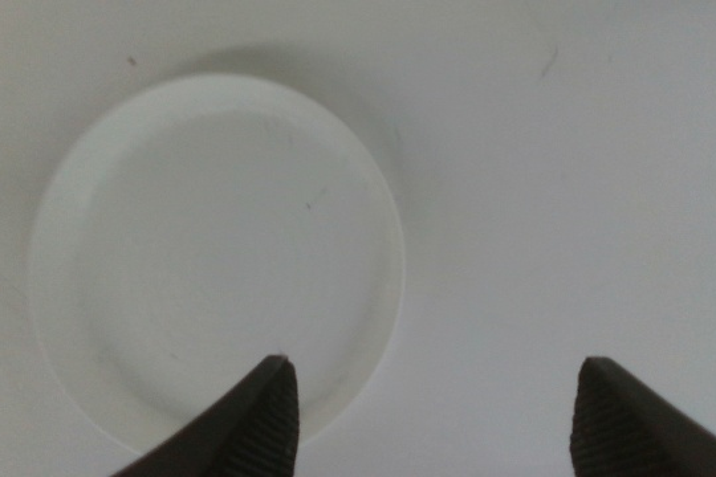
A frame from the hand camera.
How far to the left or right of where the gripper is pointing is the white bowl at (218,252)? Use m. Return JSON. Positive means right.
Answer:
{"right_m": -0.096}
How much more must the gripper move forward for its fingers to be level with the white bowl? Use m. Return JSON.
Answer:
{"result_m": 0.172}
